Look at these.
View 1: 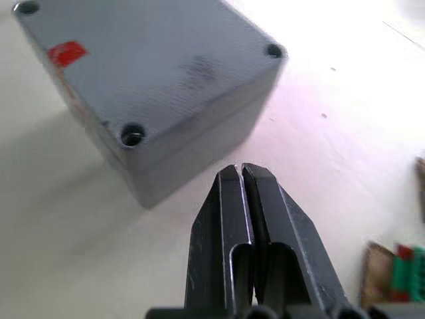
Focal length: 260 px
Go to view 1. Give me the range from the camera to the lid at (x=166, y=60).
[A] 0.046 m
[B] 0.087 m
B
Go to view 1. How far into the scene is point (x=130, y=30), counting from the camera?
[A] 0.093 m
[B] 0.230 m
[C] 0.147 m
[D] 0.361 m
A
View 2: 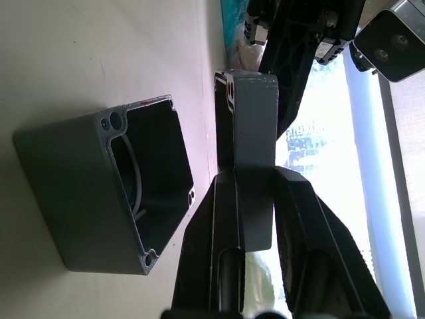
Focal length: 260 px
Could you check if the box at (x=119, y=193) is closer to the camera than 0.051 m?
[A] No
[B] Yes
A
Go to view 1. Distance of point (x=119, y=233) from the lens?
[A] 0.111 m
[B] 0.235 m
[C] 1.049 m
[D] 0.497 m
A
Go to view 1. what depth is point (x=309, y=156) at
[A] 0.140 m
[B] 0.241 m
A
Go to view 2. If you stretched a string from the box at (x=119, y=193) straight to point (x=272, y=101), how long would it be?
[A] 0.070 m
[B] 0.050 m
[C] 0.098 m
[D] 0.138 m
A
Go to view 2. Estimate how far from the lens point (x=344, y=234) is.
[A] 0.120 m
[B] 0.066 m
B
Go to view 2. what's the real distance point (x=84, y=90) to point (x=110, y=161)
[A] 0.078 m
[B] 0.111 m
A
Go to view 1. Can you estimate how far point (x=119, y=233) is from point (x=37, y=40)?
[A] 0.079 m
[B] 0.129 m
A
